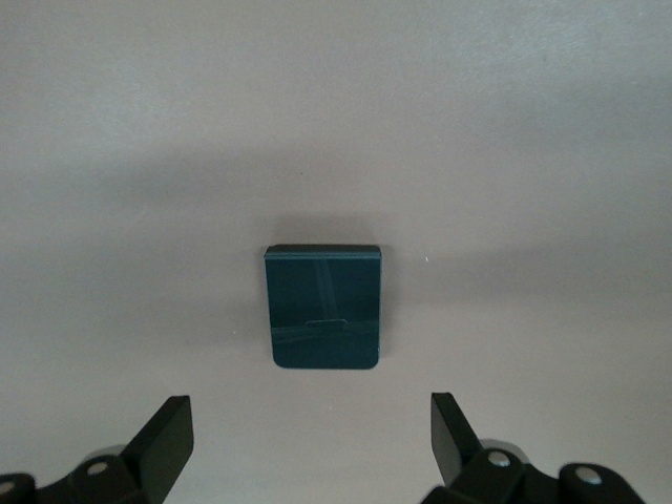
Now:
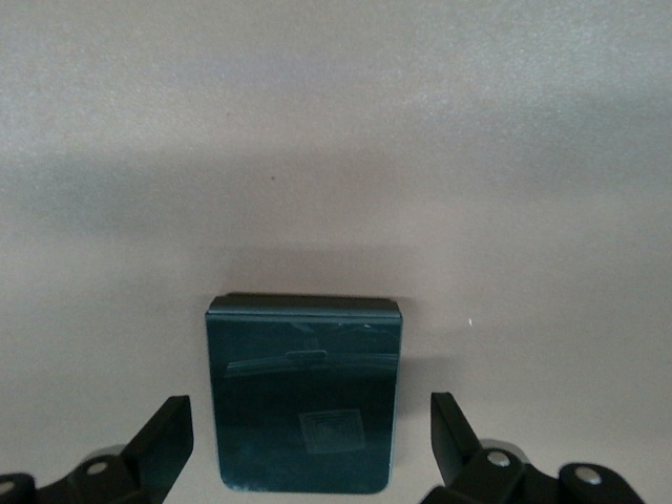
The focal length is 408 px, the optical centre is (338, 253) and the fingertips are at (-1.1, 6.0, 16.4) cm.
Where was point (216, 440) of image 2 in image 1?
[271, 337]
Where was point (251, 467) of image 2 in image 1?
[291, 354]
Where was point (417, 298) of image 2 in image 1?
[391, 244]
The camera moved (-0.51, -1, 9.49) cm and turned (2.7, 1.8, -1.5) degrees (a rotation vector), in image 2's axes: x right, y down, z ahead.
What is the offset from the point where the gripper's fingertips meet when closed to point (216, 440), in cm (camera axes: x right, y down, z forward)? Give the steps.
In image 1: (271, 337)
Lens distortion: small
With the camera's turn undone = (271, 337) rotated by (-2.7, -1.8, 1.5) degrees = (254, 356)
Shift in y = 356 − 440 = -84 px
Pixels from centre = 356 − 253 = 103 px
Depth = (focal length × move down − pixels from centre × move ahead) ÷ shift = (408 × (-1) − 103 × 9.49) ÷ (-84) = (-408 − 977.47) ÷ (-84) = -1385.47 ÷ (-84) = 16.5 cm
Right of the camera = (x − centre x) × depth ÷ focal length = (216 − 338) × 16.5 ÷ 408 = -4.9 cm
Down from the camera = (y − centre y) × depth ÷ focal length = (440 − 253) × 16.5 ÷ 408 = 7.6 cm
From the fingertips = (right, down, depth) − fingertips = (-4.9, 7.6, 16.5) − (-1.1, 6.0, 16.4) = (-3.8, 1.6, 0.1) cm
Would the fingertips close on that exact spot? maybe
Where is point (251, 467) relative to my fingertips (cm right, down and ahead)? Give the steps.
In image 1: (291, 354)
Lens distortion: small
With the camera's turn undone = (291, 354) rotated by (-2.7, -1.8, 1.5) degrees = (274, 374)
Shift in y = 374 − 467 = -93 px
Pixels from centre = 374 − 253 = 121 px
Depth = (focal length × move down − pixels from centre × move ahead) ÷ shift = (408 × (-1) − 121 × 9.49) ÷ (-93) = (-408 − 1148.29) ÷ (-93) = -1556.29 ÷ (-93) = 16.7 cm
Right of the camera = (x − centre x) × depth ÷ focal length = (251 − 338) × 16.7 ÷ 408 = -3.6 cm
Down from the camera = (y − centre y) × depth ÷ focal length = (467 − 253) × 16.7 ÷ 408 = 8.8 cm
From the fingertips = (right, down, depth) − fingertips = (-3.6, 8.8, 16.7) − (-1.1, 6.0, 16.4) = (-2.5, 2.8, 0.3) cm
Would the fingertips close on that exact spot? no
